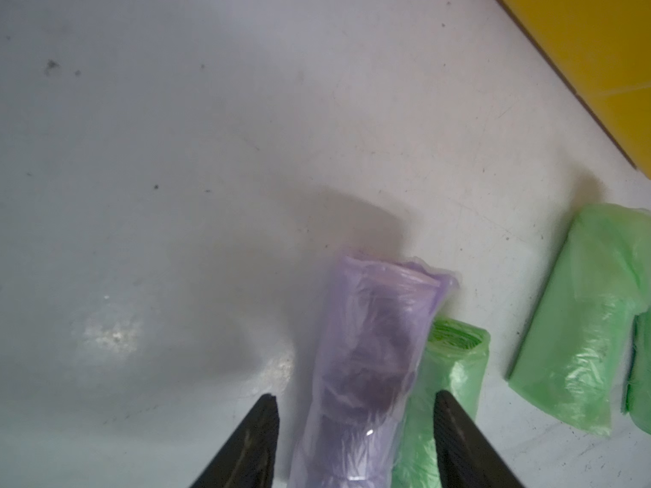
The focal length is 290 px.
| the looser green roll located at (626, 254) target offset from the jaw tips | right 13.8 centimetres, up 1.8 centimetres, forward 6.2 centimetres |
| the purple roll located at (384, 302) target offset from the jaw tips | right 1.2 centimetres, up 2.7 centimetres, forward 1.5 centimetres |
